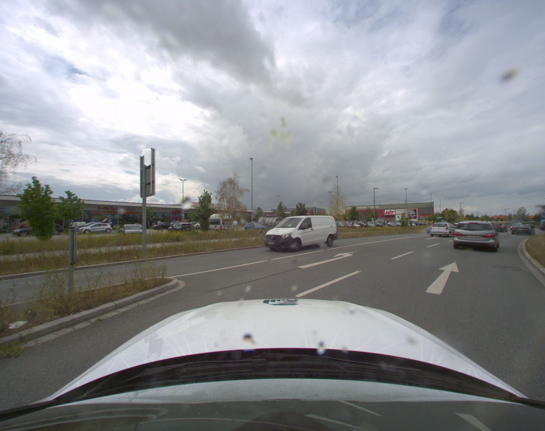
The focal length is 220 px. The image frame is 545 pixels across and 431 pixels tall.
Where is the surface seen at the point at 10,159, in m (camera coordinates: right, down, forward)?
(-13.95, -2.97, 11.84)

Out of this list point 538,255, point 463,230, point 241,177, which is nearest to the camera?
point 538,255

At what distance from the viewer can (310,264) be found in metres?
7.30

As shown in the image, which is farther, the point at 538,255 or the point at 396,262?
the point at 538,255

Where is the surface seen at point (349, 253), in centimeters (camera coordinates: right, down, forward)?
(355, 170, 979)

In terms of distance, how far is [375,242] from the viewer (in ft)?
50.0

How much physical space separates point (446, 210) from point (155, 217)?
267 feet

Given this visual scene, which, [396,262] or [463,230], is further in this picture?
[463,230]

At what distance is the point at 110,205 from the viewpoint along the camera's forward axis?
52070mm

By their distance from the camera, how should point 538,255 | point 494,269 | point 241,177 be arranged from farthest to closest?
point 241,177 → point 538,255 → point 494,269

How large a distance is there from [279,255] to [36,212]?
18187 mm

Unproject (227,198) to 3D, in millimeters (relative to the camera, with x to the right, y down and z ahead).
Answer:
(-4350, -1640, 21045)

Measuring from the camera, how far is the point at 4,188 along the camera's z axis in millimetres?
12165

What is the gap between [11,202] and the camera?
136 feet

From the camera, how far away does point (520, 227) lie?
26239mm

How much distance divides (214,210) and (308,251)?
12611 millimetres

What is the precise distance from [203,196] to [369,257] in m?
20.2

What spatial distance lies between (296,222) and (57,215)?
58.2ft

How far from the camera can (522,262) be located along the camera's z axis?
7664 millimetres

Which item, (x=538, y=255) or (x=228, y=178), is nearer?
(x=538, y=255)

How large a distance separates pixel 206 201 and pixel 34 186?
516 inches

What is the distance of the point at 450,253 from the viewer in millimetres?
9761

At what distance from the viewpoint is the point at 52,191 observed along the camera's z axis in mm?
16575
